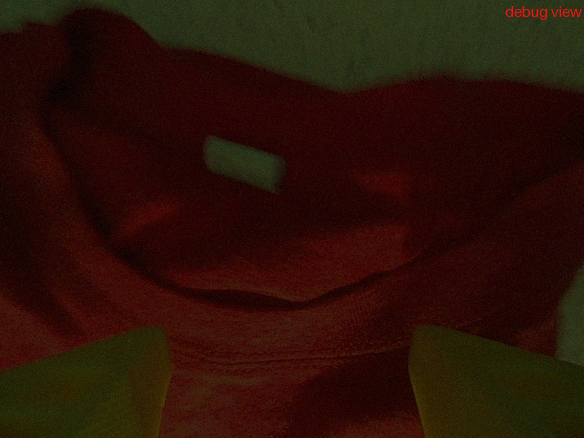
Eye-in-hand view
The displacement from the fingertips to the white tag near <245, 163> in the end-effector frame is 1 centimetre left, 3 centimetres up and 5 centimetres forward.
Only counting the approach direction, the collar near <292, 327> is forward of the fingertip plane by 2 centimetres.
